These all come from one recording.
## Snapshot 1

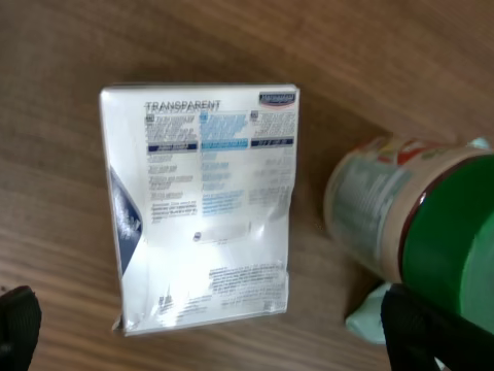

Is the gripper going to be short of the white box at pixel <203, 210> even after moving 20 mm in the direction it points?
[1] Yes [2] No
[1]
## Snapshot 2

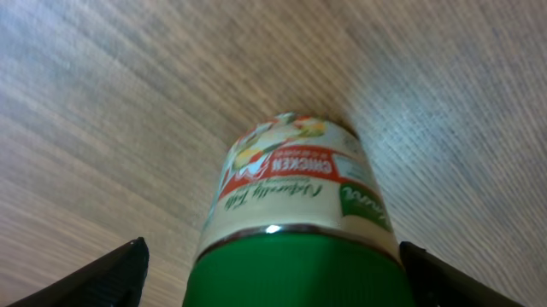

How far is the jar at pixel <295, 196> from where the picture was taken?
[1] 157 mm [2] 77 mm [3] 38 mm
[2]
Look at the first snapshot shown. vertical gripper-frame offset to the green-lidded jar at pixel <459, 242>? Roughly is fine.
Up 12 mm
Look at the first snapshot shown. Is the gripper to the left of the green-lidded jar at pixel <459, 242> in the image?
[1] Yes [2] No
[1]
